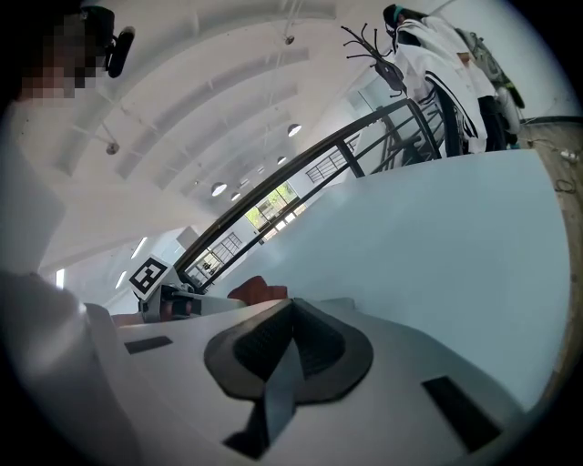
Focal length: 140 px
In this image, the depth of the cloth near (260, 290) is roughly 18 cm.
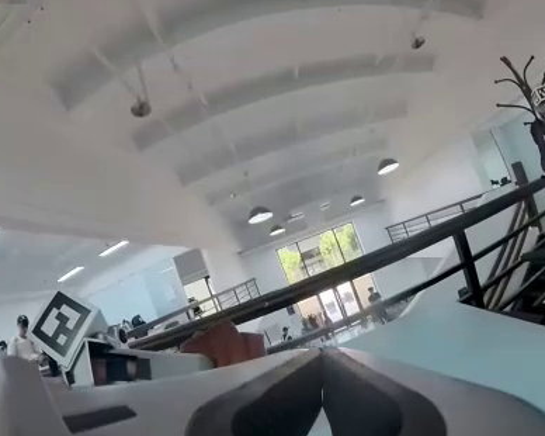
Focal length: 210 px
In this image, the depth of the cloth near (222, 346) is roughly 22 cm.
